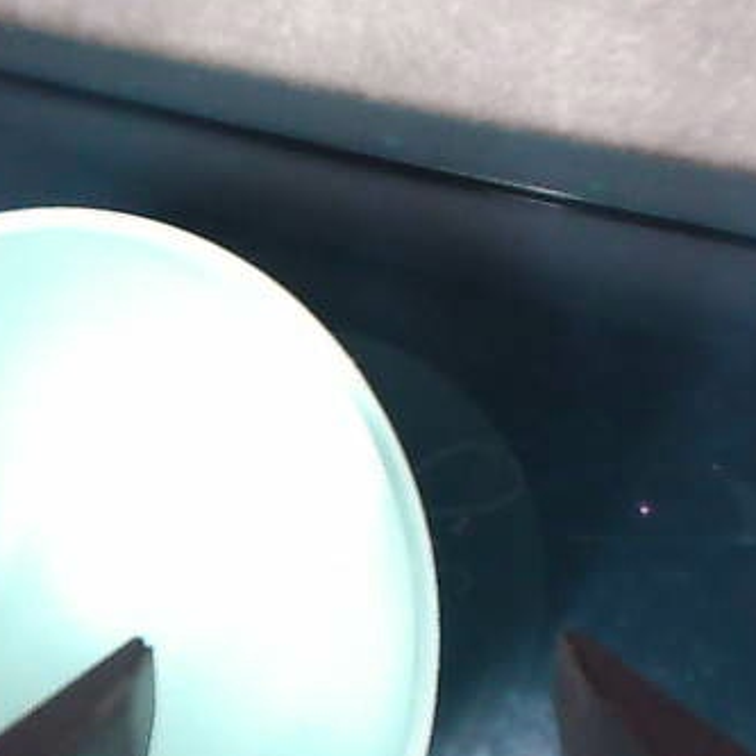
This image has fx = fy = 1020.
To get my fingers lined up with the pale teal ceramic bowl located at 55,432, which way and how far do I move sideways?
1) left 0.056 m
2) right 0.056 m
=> 1) left 0.056 m
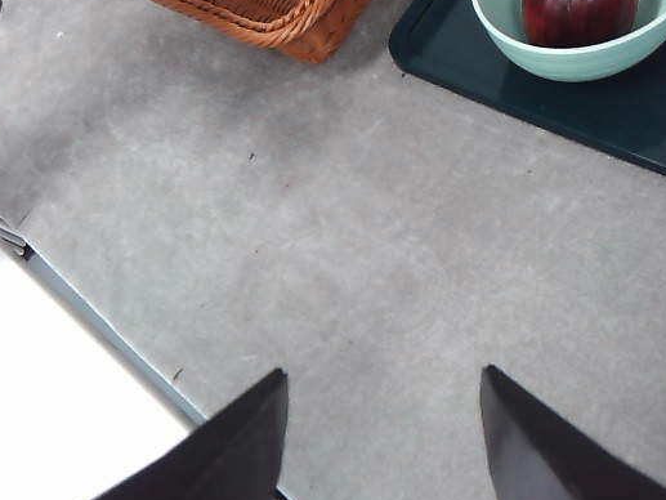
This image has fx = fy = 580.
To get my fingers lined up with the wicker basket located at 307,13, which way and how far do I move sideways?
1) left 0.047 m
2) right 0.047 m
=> 1) left 0.047 m
